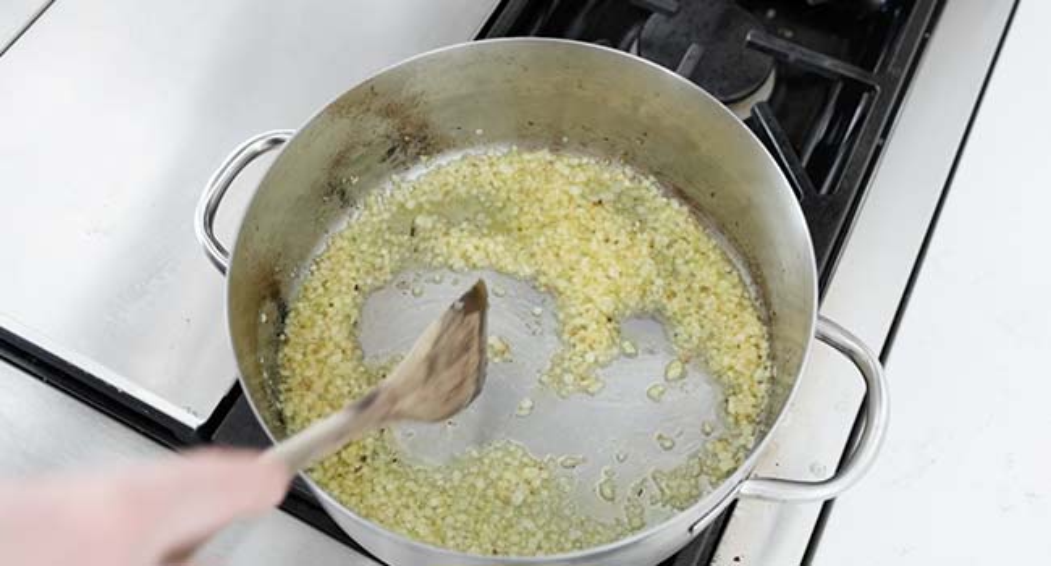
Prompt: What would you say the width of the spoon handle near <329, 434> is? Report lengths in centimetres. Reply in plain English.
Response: 1.3 centimeters or so.

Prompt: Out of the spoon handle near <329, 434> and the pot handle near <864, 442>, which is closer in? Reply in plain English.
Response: Going with the spoon handle.

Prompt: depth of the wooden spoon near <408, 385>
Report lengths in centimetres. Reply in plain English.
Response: Estimated at 68.2 centimeters.

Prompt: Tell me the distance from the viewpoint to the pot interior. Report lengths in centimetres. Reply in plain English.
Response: It's 92.5 centimeters away.

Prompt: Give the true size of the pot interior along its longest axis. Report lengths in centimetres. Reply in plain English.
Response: Around 30.9 centimeters, longest side.

